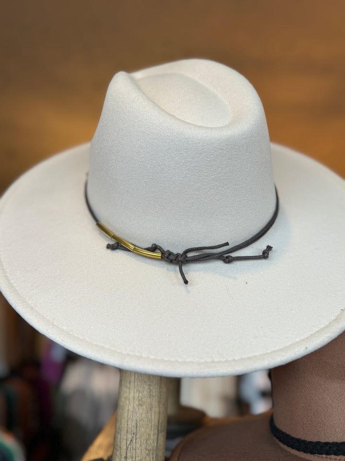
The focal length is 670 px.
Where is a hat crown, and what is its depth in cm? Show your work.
Location: (182, 157)
Edge pixels: (166, 65), (197, 245)
Apparent size = sqrt((197 - 166)^2 + (245 - 65)^2) = 183 px
True size ≈ 15.9 cm
Distance from the camera = focal length * true size / apparent size = 670 * 15.9 / 183 = 58.2 cm
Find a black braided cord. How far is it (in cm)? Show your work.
Location: (204, 256)
Edge pixels: (106, 246), (271, 248)
Apparent size = sqrt((271 - 106)^2 + (248 - 246)^2) = 165 px
True size ≈ 14.6 cm
Distance from the camera = focal length * true size / apparent size = 670 * 14.6 / 165 = 59.3 cm
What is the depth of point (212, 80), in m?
0.631
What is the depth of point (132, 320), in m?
0.558
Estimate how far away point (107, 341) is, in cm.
54.3
